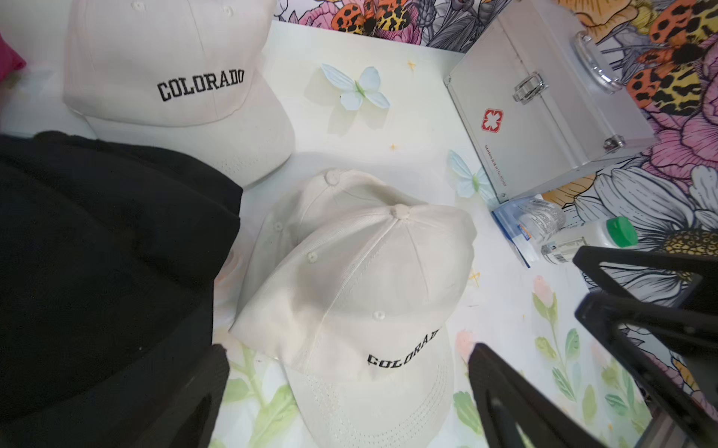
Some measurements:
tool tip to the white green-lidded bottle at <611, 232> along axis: 0.242 meters.
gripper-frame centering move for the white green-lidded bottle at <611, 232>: Right by 0.364 meters; down by 0.089 meters.
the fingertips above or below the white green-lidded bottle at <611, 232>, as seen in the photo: Below.
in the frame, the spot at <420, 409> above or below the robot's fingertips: Below.
